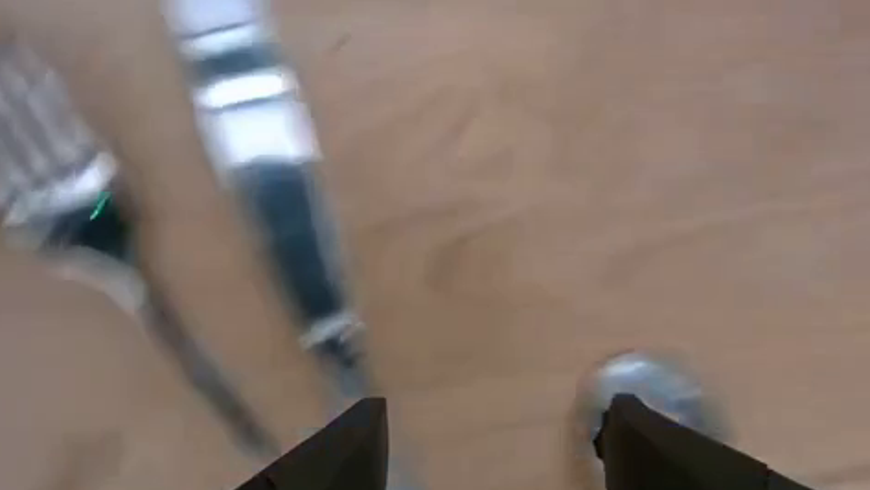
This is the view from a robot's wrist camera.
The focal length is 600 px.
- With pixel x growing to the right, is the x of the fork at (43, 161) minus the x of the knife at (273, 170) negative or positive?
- Negative
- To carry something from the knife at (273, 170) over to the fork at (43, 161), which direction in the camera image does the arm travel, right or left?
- Left
